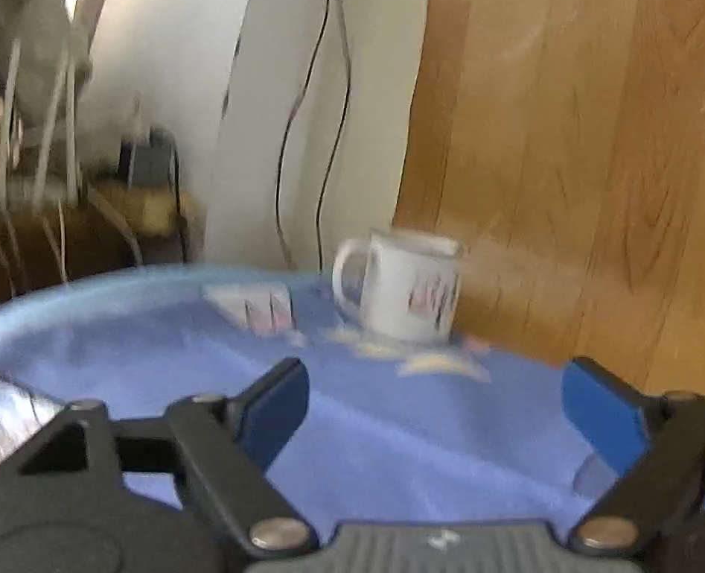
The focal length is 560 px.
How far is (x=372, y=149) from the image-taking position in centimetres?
66.7

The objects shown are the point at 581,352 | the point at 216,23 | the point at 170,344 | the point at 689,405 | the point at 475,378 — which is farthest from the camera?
the point at 216,23

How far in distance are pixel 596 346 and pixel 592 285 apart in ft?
0.202

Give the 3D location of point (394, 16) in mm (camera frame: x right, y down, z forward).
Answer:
(44, -333, 627)

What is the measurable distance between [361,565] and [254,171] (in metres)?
0.645

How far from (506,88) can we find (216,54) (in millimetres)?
344

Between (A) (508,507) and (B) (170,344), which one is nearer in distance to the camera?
(A) (508,507)

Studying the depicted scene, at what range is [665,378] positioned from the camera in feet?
1.507

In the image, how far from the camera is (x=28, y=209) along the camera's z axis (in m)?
0.522

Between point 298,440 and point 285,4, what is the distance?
53.4 centimetres

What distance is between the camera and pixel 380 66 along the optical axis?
647 millimetres

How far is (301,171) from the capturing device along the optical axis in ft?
2.362

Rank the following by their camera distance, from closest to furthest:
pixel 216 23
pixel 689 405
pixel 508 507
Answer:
pixel 689 405 → pixel 508 507 → pixel 216 23

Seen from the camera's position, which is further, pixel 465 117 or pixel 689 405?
pixel 465 117

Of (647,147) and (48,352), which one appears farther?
(647,147)

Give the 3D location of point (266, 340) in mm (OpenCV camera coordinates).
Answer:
(-66, 41, 418)

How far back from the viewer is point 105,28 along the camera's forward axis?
0.808 m

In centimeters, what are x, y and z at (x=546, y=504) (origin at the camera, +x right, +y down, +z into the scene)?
(9.0, 10.8, 24.2)

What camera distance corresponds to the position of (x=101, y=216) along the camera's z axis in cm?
58.1

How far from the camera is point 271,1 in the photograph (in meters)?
0.596

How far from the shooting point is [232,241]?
0.670 metres

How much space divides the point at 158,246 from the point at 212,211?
0.251ft

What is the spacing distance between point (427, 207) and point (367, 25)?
0.252 m
